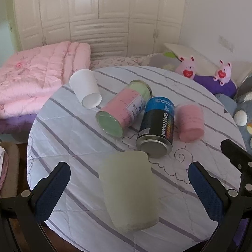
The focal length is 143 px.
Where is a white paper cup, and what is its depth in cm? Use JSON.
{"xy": [85, 91], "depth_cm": 30.7}
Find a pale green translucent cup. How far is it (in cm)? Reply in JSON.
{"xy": [129, 189], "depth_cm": 16.1}
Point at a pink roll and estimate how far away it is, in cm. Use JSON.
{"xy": [190, 122], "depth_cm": 25.9}
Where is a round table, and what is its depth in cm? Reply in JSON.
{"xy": [76, 145], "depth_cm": 26.7}
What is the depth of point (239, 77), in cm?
76.5
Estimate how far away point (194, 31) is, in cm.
140.3
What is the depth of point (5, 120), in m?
0.734
